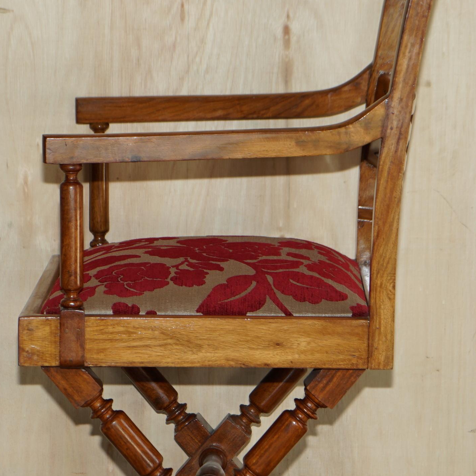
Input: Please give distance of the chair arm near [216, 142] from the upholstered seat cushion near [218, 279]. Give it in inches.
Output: 7.3 in
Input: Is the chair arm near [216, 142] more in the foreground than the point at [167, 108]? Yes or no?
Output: Yes
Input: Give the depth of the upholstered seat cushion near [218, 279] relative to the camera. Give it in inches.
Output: 65.9 in
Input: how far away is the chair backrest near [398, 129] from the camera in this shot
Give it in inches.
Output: 63.4 in
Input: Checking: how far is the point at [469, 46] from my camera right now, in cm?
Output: 206.7 cm
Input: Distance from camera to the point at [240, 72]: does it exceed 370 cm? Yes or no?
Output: No
